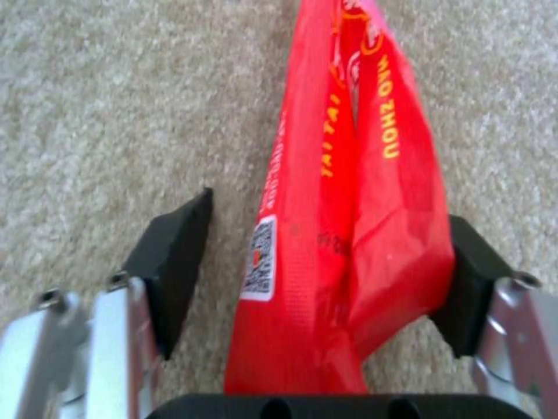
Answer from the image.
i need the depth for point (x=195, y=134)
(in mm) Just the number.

140

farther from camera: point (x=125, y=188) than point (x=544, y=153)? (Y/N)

N

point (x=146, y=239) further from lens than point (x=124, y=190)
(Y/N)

N

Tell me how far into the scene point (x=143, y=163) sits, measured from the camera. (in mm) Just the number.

131

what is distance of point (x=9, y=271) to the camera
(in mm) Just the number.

110

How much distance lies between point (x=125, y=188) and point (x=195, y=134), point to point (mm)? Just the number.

37

